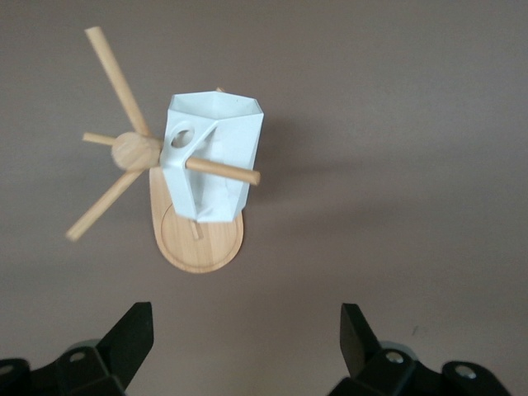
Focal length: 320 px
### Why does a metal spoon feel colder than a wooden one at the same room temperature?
Metal conducts heat away from your hand faster than wood does.

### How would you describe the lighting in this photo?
Dim and soft, with faint shadows

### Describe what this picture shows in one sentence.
A pale blue cup hangs on a wooden rack with several pegs, on a plain grey-brown surface, with two dark gripper fingers at the bottom edge.

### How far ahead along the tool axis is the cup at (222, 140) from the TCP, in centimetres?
8.0 centimetres

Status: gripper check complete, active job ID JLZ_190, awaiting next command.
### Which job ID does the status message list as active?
JLZ_190

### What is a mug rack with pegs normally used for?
It is used for hanging mugs by their handles to store or dry them.

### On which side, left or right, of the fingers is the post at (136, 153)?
left

